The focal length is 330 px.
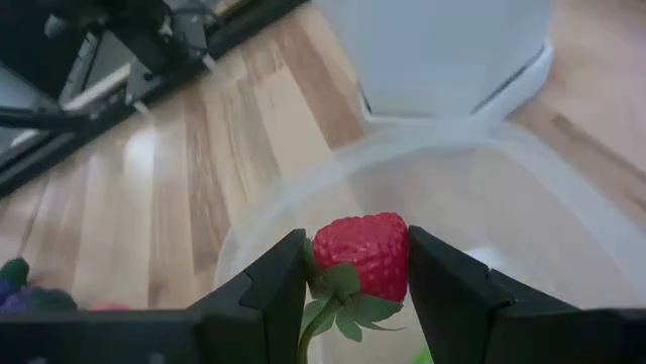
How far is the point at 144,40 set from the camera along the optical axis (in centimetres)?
38.3

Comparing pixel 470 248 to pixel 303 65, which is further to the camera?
pixel 303 65

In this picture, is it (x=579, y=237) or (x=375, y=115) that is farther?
(x=375, y=115)

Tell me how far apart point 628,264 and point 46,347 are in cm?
19.4

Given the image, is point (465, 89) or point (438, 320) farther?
point (465, 89)

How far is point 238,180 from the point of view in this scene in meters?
0.279

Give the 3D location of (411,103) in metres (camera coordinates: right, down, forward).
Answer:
(0.052, -0.048, 0.196)

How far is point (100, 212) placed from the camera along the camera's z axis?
0.341 m

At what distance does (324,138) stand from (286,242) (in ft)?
0.587

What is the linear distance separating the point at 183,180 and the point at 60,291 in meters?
0.128

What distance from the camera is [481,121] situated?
0.192 meters

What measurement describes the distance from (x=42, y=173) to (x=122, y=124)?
5.64 inches

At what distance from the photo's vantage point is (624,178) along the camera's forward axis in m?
0.161

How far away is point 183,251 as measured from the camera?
0.261m

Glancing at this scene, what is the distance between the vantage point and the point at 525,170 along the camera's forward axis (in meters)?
0.181

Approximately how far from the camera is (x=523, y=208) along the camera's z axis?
0.555 feet

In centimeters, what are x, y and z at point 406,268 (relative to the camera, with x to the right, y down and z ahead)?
(2.4, 2.5, 9.8)
